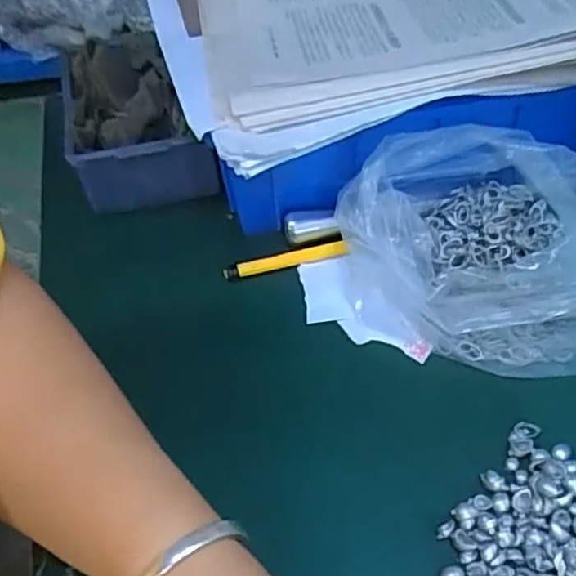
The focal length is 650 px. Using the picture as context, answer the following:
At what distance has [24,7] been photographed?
231.6 centimetres

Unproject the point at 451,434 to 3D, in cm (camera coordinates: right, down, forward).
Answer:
(8.9, 8.0, 34.3)

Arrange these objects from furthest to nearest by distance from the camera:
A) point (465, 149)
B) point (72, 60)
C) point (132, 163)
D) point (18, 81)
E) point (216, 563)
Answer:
1. point (18, 81)
2. point (72, 60)
3. point (132, 163)
4. point (465, 149)
5. point (216, 563)

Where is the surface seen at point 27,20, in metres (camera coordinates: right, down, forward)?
(-0.835, -0.859, 2.322)

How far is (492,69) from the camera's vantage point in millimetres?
375

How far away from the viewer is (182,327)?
15.94 inches

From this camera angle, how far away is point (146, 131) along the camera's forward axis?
1.558ft

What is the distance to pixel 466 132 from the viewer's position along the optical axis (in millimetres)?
397

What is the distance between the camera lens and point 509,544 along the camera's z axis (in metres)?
0.292

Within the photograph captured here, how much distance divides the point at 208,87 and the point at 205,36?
0.232 feet

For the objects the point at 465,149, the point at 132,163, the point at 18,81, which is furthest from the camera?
the point at 18,81

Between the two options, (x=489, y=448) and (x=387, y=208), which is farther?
(x=387, y=208)

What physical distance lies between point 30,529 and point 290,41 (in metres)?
0.315

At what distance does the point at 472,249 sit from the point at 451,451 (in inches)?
4.98

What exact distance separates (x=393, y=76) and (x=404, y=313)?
13.4 cm

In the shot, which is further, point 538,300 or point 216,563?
point 538,300

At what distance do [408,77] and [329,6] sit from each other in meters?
0.115

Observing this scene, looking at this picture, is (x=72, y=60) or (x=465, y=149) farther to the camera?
(x=72, y=60)

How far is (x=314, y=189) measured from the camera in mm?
435

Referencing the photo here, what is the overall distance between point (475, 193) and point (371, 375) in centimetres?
14.2

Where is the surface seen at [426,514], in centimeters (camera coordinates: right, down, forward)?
(7.0, 11.3, 31.2)

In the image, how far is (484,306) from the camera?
0.367 metres

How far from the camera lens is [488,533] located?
296 millimetres
